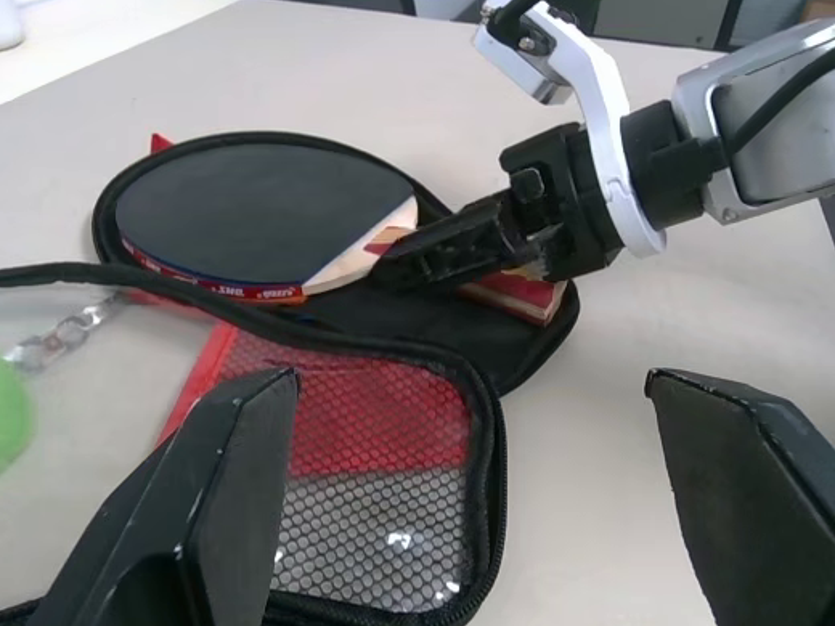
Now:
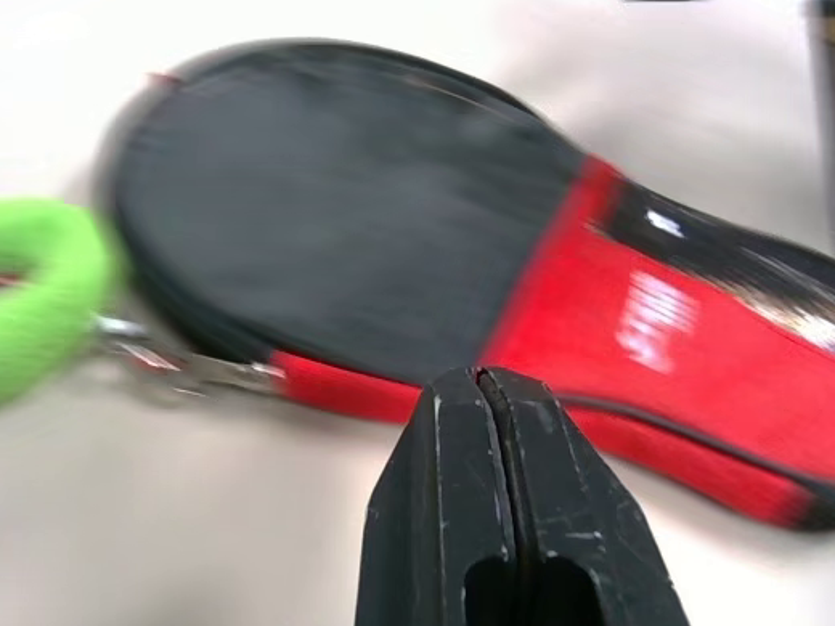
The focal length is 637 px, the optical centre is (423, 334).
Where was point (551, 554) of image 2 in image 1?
on the gripper
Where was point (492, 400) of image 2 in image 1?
on the gripper
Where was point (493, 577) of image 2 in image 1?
on the gripper
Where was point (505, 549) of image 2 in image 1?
on the gripper
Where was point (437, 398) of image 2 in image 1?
on the gripper
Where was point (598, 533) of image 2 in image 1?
on the gripper
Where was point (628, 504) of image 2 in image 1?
on the gripper
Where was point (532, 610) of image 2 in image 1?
on the gripper
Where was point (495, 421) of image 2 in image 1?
on the gripper
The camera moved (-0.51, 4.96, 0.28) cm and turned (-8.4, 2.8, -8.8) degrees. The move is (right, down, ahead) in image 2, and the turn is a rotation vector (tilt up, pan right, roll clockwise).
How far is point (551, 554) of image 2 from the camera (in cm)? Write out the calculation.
Same point in image 1: it moves with the camera, so can't triangulate
Depth by eye ≈ 6.0 cm
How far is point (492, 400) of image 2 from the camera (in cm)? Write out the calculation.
Same point in image 1: it moves with the camera, so can't triangulate
Depth by eye ≈ 8.0 cm
